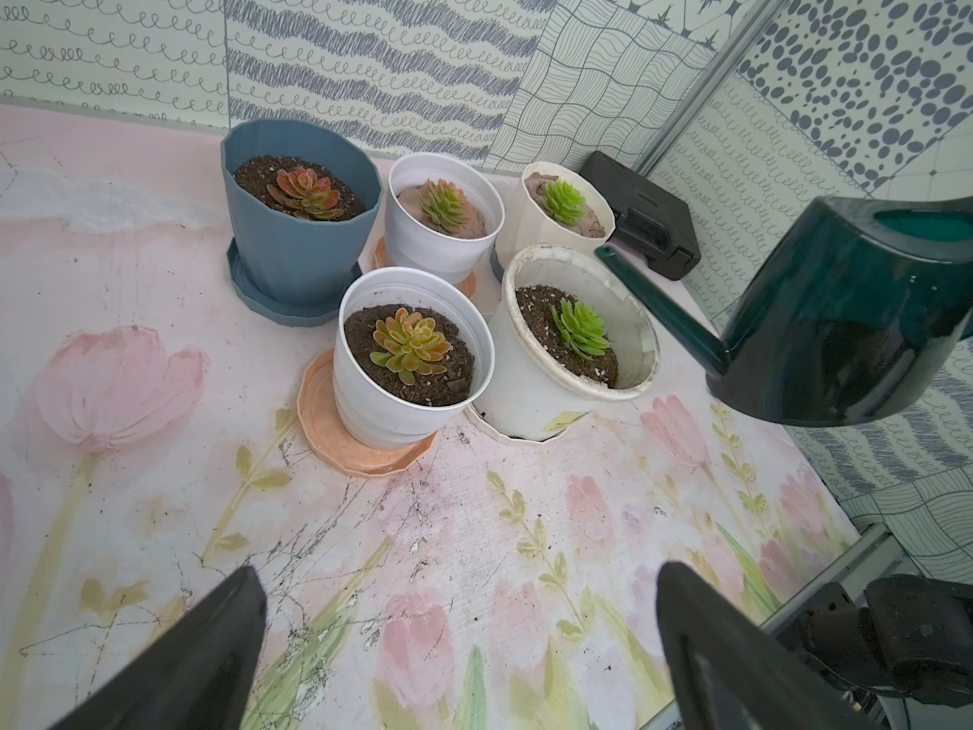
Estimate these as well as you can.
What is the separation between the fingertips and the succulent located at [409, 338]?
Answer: 240 mm.
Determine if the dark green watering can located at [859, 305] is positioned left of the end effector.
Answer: No.
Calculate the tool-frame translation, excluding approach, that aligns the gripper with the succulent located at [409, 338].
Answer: 40 mm to the left and 47 mm down.
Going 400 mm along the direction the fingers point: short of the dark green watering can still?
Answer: No.
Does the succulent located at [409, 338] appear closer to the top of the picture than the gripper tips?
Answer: Yes.
